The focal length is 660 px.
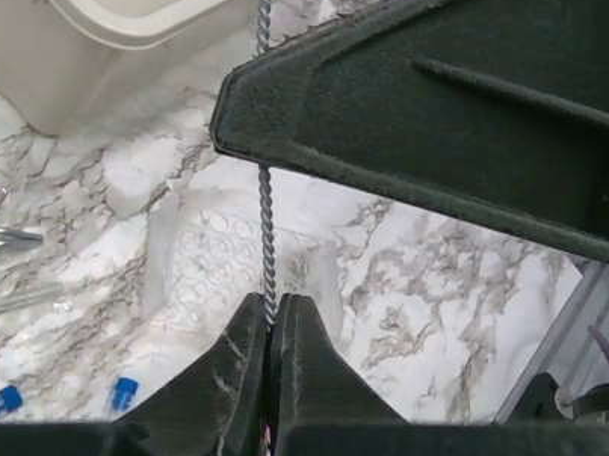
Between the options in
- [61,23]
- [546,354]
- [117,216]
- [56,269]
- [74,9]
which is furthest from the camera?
[546,354]

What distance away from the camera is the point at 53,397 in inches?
14.55

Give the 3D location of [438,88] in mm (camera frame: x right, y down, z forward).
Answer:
(23, -24, 114)

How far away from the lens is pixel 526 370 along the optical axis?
23.88 inches

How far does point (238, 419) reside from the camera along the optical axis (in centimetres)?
7.8

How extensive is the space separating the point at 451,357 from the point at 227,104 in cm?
49.2

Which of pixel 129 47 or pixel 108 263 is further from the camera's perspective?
pixel 108 263

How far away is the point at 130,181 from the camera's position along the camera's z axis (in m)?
0.457

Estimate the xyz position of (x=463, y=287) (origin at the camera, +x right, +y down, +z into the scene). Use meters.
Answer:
(0.147, 0.055, 0.606)

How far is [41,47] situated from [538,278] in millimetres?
525

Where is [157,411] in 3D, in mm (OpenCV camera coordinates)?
(-18, 23, 81)

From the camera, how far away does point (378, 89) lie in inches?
4.39

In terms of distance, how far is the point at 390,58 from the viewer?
0.363ft

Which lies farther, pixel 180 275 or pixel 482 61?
pixel 180 275

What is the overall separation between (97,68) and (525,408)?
45.2 centimetres

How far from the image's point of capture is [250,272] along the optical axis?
0.480 m

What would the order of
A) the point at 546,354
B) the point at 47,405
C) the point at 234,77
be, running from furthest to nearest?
the point at 546,354 → the point at 47,405 → the point at 234,77

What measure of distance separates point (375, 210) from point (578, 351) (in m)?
0.271

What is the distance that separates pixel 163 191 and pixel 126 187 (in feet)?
0.091

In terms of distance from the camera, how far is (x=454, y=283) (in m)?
0.601

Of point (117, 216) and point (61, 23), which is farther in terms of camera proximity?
point (117, 216)

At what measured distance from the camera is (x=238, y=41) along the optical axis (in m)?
0.573

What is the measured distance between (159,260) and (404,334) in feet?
0.706
